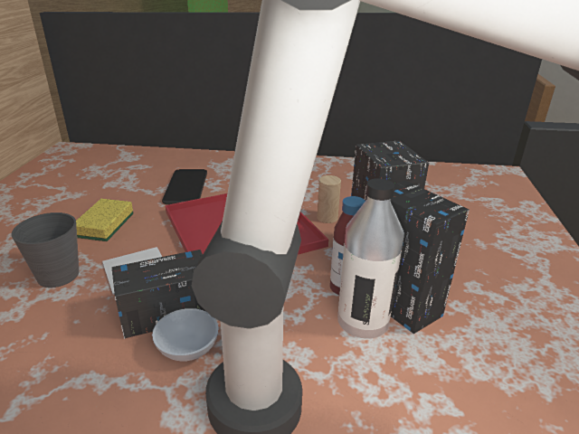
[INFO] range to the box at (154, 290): 0.57 meters
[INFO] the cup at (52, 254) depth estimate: 0.64 meters
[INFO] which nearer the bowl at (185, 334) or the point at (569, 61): the point at (569, 61)
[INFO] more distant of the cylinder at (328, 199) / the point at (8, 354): the cylinder at (328, 199)
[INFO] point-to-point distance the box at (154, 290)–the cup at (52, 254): 0.19 meters
